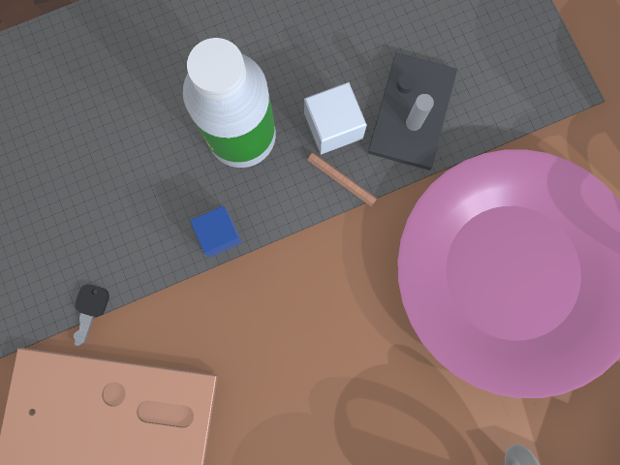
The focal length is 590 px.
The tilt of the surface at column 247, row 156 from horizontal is 90 deg.
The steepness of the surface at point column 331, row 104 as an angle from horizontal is 0 deg.
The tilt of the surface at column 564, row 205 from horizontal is 27 deg.
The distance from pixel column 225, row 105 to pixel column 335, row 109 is 9.6 centimeters.
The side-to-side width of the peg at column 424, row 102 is 1.2 centimeters.
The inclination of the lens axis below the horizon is 82 deg.
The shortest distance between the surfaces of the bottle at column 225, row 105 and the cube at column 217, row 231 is 3.3 centimeters.
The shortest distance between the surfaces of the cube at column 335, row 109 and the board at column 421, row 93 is 0.6 centimeters.
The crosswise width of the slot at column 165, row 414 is 1.4 centimeters.
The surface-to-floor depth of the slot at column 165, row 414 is 0.4 centimeters.
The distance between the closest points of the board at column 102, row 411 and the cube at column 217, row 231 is 7.9 centimeters.
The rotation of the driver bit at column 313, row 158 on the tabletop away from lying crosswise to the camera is 37 deg.
